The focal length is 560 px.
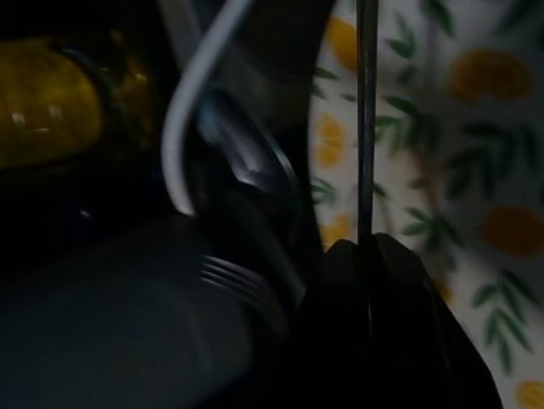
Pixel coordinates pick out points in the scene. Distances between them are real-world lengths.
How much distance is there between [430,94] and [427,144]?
0.01 metres

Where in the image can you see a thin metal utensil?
(369, 54)

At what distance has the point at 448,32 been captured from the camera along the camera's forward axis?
0.14m

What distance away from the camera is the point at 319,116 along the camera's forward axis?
191mm

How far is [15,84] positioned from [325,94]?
0.700 ft

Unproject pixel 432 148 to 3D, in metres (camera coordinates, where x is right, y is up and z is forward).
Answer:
(0.045, 0.016, 0.155)

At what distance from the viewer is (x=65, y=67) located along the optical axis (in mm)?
331

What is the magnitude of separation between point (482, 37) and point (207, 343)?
0.22m

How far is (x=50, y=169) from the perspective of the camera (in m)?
0.34

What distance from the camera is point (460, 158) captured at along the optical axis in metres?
0.15

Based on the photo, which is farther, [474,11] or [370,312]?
[474,11]

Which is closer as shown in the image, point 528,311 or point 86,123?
point 528,311

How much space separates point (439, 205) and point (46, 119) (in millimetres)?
253

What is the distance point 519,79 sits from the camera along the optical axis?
0.413ft

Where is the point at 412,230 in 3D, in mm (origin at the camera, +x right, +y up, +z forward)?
(44, -8, 172)

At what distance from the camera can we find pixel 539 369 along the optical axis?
0.491 ft

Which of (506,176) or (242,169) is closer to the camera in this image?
(506,176)

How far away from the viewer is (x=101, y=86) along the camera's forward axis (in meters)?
0.34
